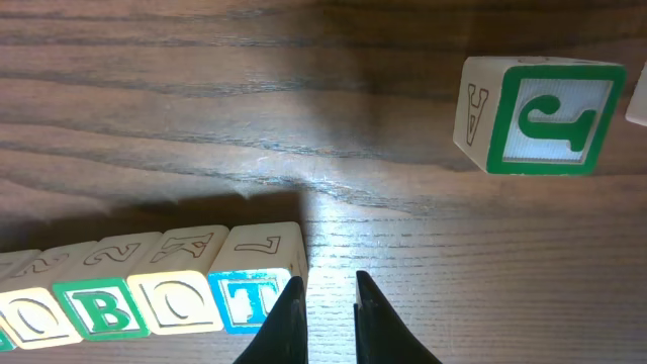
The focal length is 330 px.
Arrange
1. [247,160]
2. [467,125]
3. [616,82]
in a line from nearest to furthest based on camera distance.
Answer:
1. [616,82]
2. [467,125]
3. [247,160]

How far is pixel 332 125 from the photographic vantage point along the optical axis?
0.122 meters

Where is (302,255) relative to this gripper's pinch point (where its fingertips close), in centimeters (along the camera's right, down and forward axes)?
(-0.7, -0.3, 4.4)

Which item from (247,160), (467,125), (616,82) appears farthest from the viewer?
(247,160)

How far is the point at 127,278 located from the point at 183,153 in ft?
0.165

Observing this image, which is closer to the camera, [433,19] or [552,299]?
[433,19]

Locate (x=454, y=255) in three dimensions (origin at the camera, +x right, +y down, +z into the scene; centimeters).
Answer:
(5.8, 3.3, 14.2)

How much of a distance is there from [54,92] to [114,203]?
48 mm

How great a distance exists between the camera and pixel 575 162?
9.1 cm

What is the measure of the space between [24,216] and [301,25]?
0.148 m

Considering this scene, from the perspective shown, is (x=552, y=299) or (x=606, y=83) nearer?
(x=606, y=83)

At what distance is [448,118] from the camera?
11.9cm

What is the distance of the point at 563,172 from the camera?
0.303 ft

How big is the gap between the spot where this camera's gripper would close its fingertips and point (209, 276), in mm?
44

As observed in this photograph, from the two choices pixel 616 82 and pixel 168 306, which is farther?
pixel 168 306

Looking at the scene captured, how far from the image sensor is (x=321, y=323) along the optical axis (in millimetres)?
162

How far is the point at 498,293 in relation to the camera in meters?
0.149

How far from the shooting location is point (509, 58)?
0.104 meters

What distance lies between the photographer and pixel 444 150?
12.3 cm

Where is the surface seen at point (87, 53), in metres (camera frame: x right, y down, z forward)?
(-0.083, -0.045, 0.116)

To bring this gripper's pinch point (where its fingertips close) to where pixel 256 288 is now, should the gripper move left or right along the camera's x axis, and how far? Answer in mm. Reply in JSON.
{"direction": "left", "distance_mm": 23}

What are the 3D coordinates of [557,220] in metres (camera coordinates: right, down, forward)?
(0.097, 0.017, 0.133)

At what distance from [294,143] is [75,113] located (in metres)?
0.085

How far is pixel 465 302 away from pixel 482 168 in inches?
3.37

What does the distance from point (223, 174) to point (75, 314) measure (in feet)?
0.259

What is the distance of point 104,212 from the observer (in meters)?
0.143

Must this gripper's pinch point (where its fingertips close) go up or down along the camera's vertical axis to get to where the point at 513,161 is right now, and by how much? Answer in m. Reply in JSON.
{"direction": "up", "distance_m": 0.040}
